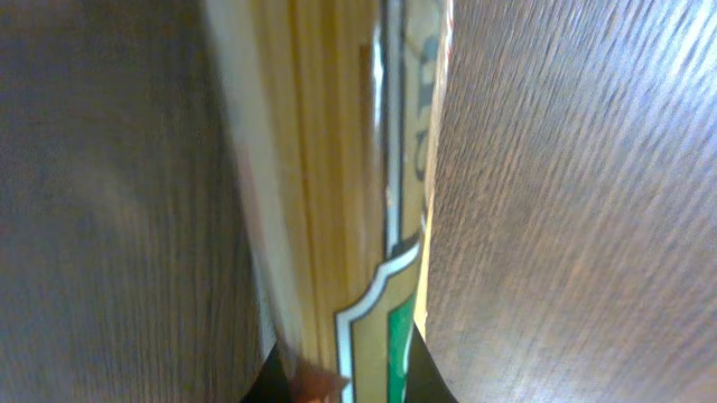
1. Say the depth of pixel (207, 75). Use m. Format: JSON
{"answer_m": 0.104}
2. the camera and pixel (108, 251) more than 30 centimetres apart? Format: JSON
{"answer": false}
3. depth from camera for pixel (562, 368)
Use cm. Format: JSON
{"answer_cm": 13.2}
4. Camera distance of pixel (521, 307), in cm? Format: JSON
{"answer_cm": 12.4}
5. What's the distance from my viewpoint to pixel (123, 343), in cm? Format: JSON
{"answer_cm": 14.4}
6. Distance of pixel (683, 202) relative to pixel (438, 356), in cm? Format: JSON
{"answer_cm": 9.2}
